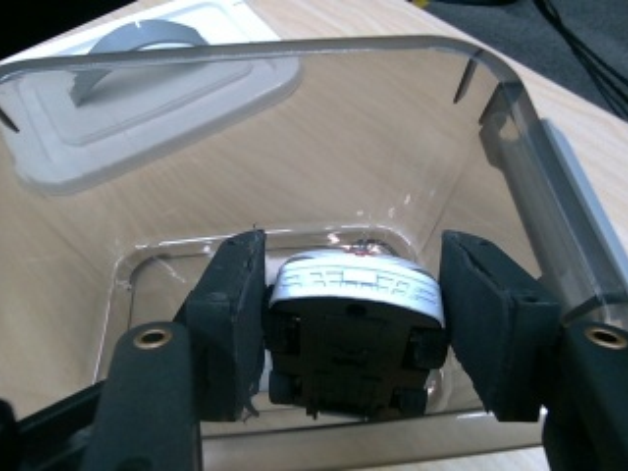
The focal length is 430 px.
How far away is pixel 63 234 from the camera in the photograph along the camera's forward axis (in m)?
0.290

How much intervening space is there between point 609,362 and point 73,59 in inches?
8.25

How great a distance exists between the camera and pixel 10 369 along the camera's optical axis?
243 millimetres

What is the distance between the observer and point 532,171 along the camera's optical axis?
15.8 centimetres

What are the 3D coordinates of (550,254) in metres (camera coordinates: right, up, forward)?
(0.082, -0.006, 0.146)

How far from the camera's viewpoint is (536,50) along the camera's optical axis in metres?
1.383

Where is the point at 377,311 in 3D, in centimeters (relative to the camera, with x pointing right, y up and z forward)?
(1.3, -1.6, 8.8)

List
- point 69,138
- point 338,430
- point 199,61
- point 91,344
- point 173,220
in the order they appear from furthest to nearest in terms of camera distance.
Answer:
1. point 173,220
2. point 91,344
3. point 69,138
4. point 199,61
5. point 338,430

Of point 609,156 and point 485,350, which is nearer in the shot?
point 485,350

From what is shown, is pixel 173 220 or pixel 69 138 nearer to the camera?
pixel 69 138

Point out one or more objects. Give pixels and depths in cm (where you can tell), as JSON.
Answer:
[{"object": "white band", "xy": [354, 295]}, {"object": "container", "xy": [197, 53], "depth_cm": 17.9}]

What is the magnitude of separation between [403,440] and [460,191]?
0.470 feet

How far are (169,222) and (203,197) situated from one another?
0.096 ft

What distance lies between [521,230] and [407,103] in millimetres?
82

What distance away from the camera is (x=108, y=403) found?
0.171 ft

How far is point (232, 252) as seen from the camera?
8.9 cm

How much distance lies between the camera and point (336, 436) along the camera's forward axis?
4.41 inches

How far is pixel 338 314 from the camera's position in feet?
0.293
